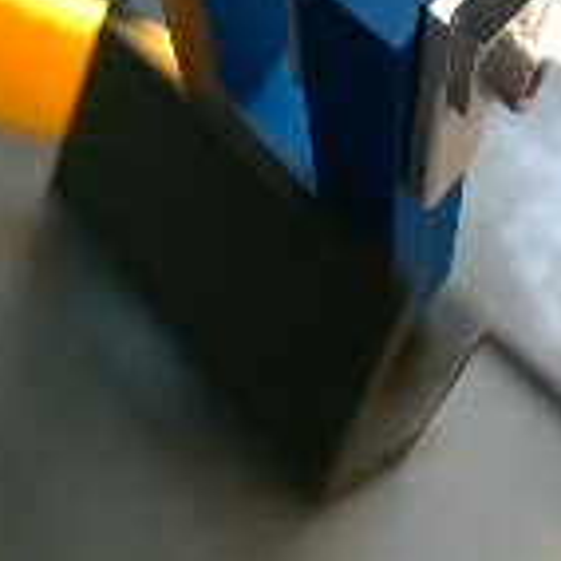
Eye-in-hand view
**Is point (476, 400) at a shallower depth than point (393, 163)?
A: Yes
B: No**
B: No

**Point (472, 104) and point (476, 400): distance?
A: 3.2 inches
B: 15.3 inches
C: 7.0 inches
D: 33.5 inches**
C: 7.0 inches

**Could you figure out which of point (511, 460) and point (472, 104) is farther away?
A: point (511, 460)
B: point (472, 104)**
A: point (511, 460)

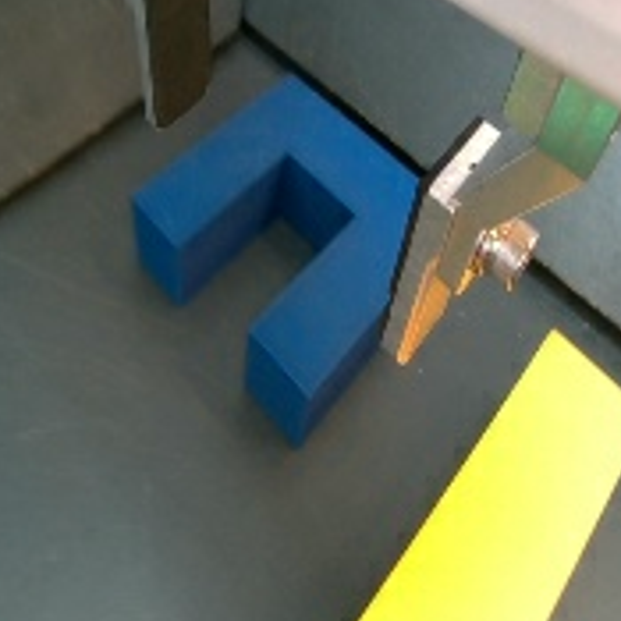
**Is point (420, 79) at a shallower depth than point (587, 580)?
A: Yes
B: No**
B: No

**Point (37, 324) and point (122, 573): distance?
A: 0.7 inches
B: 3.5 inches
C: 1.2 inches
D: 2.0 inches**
B: 3.5 inches

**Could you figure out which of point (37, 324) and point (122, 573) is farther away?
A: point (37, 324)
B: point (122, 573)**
A: point (37, 324)

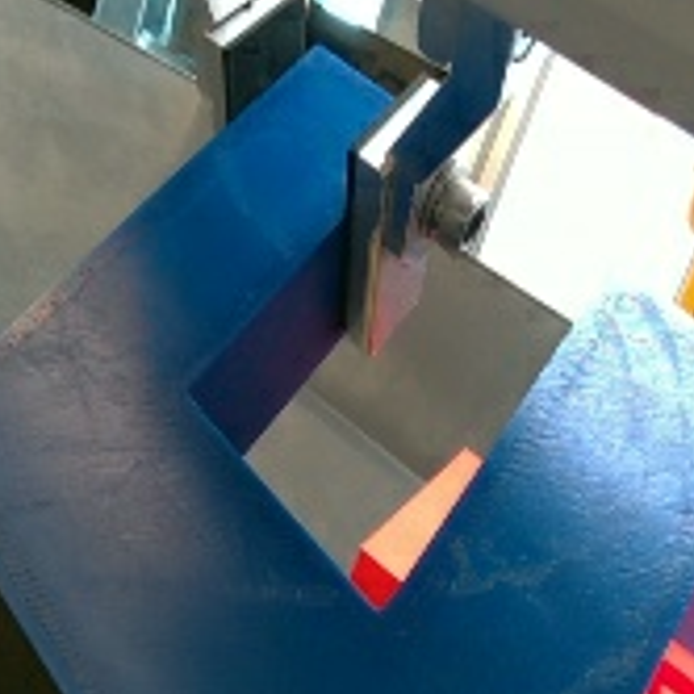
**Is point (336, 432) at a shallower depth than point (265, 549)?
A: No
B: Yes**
A: No

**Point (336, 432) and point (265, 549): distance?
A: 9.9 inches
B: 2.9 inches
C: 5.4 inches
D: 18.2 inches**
D: 18.2 inches

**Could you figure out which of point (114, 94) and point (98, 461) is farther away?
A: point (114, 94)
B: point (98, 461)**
A: point (114, 94)

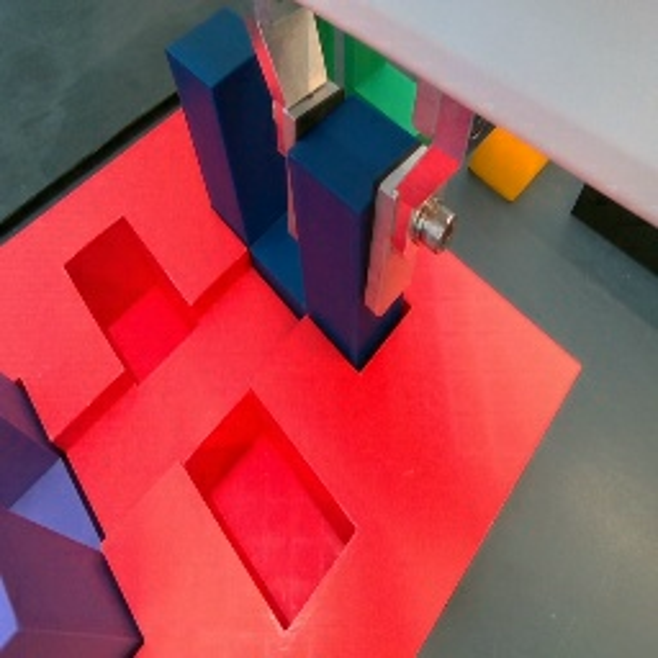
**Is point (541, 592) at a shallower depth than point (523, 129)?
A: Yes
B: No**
B: No

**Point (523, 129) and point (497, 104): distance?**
0.2 inches

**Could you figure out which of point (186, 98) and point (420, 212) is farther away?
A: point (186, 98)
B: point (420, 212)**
A: point (186, 98)

